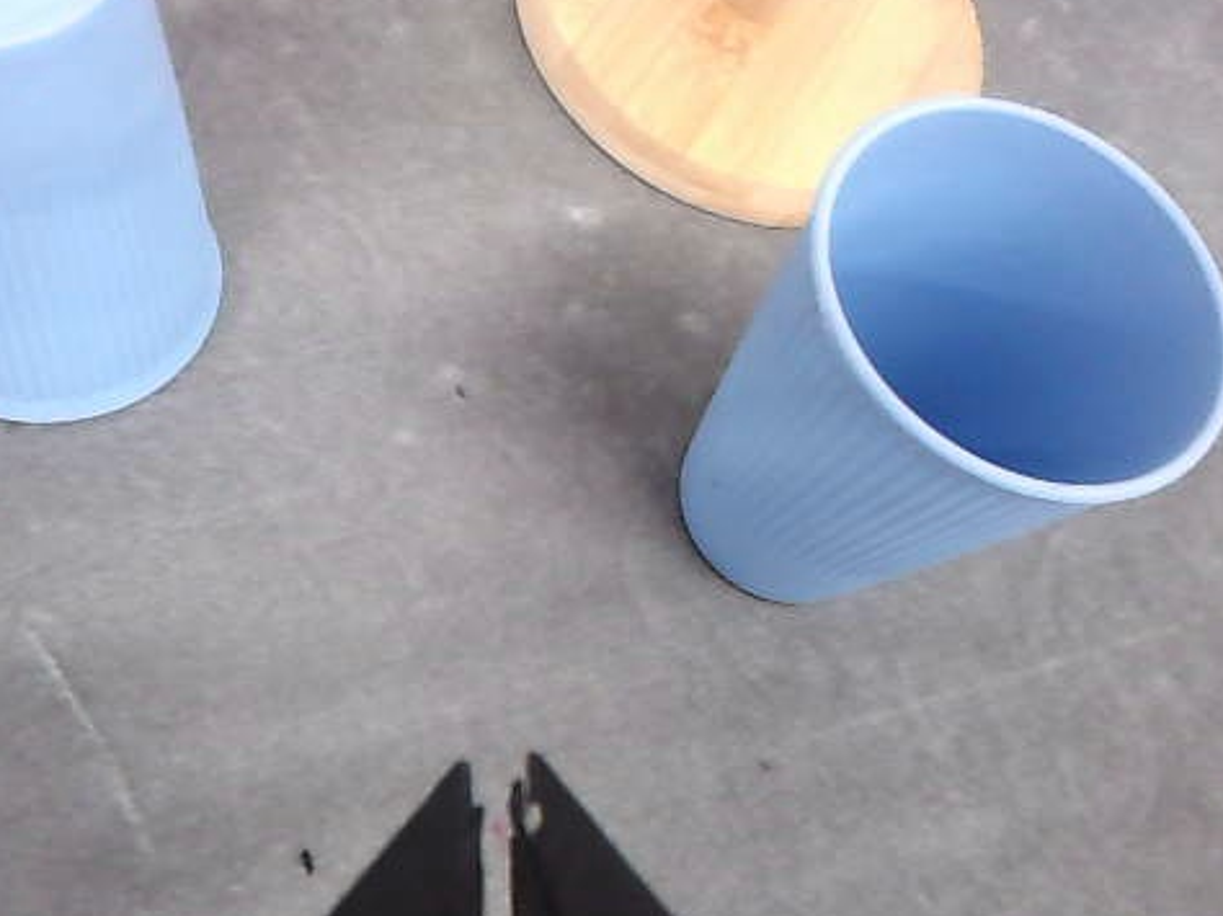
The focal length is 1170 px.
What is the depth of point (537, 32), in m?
0.35
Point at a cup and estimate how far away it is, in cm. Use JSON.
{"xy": [989, 349], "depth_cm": 27.6}
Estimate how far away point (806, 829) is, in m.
0.28
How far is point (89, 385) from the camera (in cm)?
27.4
